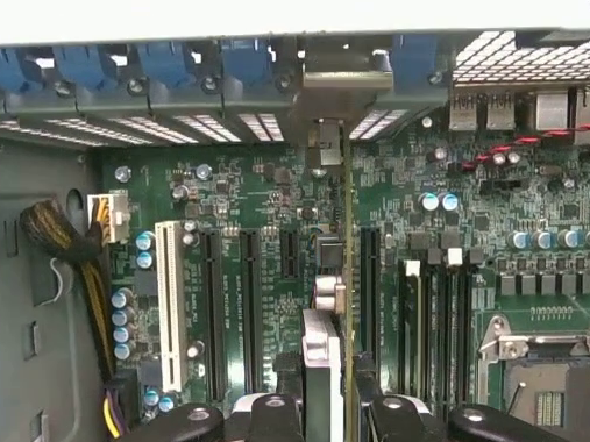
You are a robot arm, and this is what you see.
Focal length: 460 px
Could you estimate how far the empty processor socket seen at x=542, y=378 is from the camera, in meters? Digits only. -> 0.24
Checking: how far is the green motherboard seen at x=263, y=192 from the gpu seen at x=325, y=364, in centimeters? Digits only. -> 12
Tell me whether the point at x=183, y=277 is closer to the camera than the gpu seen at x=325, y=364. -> no
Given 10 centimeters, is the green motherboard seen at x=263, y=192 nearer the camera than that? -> no
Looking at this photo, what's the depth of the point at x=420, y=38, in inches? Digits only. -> 4
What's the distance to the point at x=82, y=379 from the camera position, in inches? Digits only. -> 9
